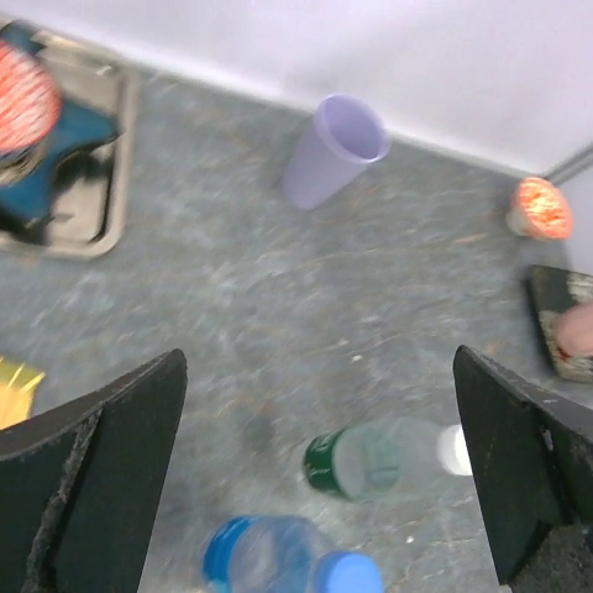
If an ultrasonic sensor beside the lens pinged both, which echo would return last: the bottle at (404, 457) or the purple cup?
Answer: The purple cup
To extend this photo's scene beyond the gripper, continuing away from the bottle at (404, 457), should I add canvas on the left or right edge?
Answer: Left
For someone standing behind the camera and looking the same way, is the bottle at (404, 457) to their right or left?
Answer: Right
